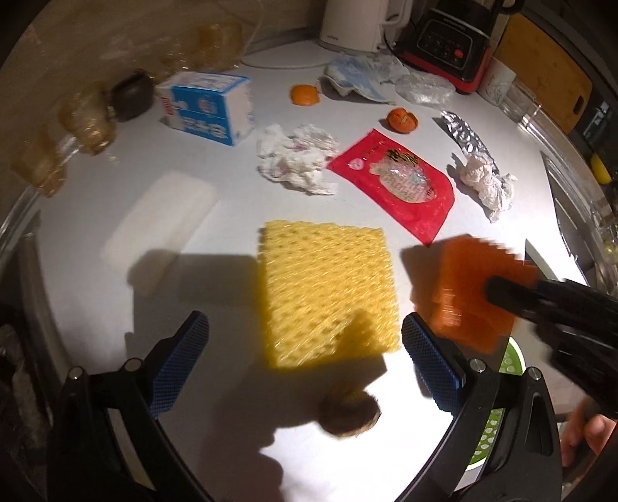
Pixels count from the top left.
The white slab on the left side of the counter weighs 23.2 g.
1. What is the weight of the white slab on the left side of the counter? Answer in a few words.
23.2 g
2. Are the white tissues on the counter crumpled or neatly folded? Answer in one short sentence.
The white tissues are crumpled.
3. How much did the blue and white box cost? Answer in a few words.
Can't tell from the photo.
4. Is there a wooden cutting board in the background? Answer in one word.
Yes
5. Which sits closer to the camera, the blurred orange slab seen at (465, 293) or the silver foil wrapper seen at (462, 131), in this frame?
blurred orange slab
